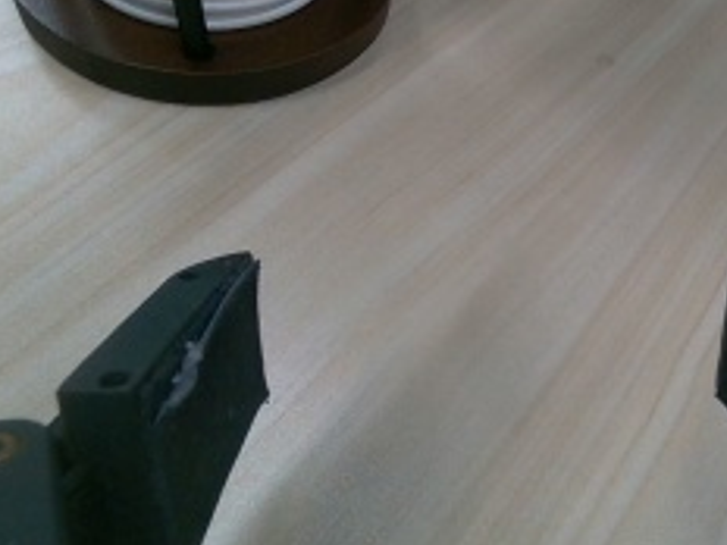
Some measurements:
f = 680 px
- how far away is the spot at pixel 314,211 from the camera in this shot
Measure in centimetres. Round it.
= 17
